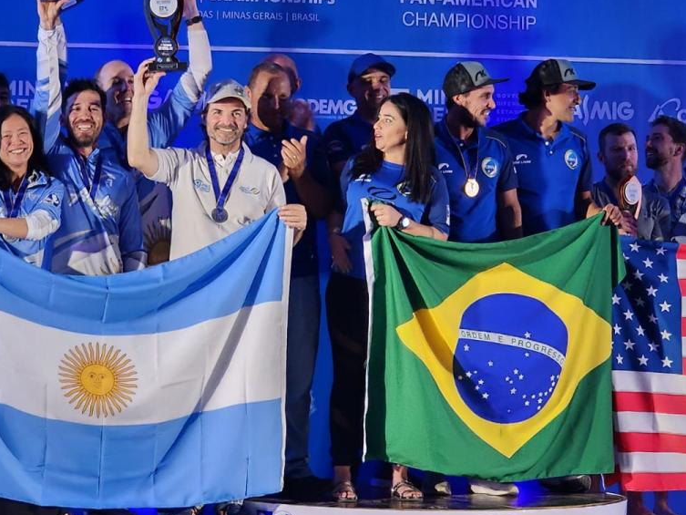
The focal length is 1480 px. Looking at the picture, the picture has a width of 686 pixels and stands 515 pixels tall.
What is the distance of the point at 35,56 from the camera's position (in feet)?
26.1

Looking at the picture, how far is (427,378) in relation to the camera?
6519 mm

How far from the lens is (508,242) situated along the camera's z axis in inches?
262

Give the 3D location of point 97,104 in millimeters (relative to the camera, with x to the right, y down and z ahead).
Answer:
(-1137, -707, 6851)

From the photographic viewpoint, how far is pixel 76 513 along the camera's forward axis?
693 cm

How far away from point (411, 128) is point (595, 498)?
191 centimetres

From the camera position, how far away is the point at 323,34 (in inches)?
327

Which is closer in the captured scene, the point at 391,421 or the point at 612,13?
the point at 391,421

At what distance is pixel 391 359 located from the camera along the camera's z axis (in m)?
6.55

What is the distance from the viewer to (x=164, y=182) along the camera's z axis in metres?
6.94

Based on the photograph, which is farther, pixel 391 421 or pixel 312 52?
pixel 312 52

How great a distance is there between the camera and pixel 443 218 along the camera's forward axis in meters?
6.77

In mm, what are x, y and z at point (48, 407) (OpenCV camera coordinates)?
(-1267, 647, 6369)

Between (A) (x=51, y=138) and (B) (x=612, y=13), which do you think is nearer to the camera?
(A) (x=51, y=138)

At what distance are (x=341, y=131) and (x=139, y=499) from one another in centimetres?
224

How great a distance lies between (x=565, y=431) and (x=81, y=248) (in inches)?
93.1

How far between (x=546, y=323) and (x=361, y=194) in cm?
101

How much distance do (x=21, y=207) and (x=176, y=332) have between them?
889 millimetres

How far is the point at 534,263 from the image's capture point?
21.9 feet

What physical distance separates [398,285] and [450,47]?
7.69 feet

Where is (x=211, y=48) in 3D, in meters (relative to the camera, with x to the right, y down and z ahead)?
(-0.72, -1.15, 8.19)
